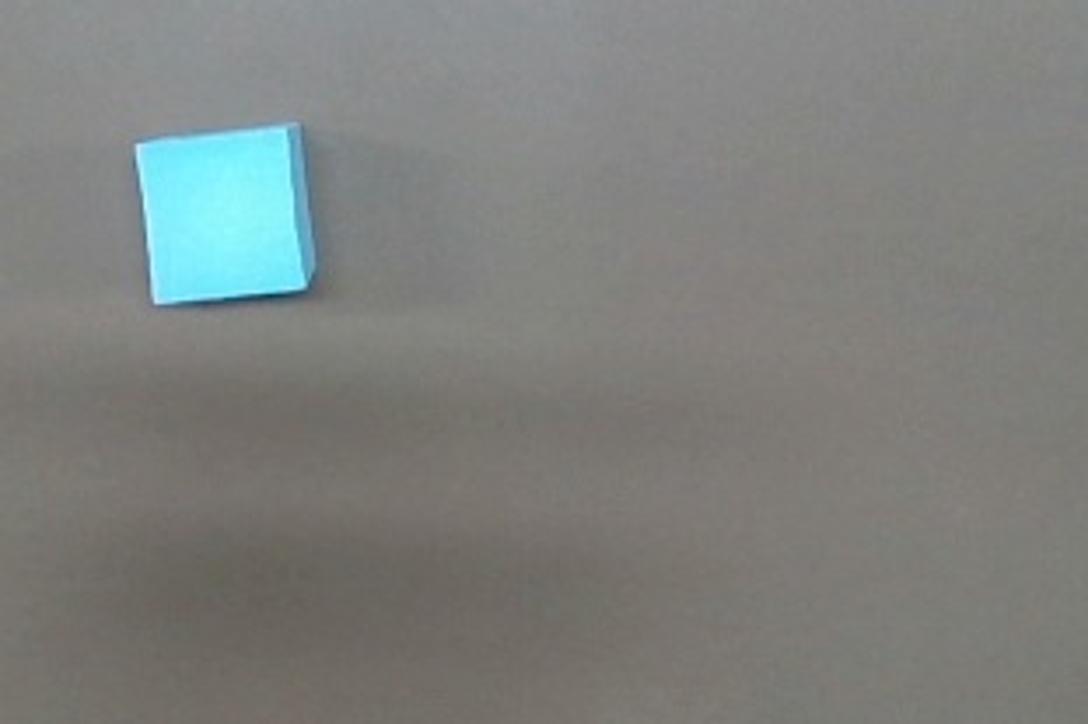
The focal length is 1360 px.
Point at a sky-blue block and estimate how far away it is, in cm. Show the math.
Location: (225, 194)
Edge pixels: (144, 224), (307, 206)
Apparent size = sqrt((307 - 144)^2 + (224 - 206)^2) = 164 px
True size: about 6.3 cm
Distance from the camera = focal length * true size / apparent size = 1360 * 6.3 / 164 = 52.2 cm
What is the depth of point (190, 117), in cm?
56.4
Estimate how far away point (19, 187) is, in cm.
56.8
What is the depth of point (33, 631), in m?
0.598
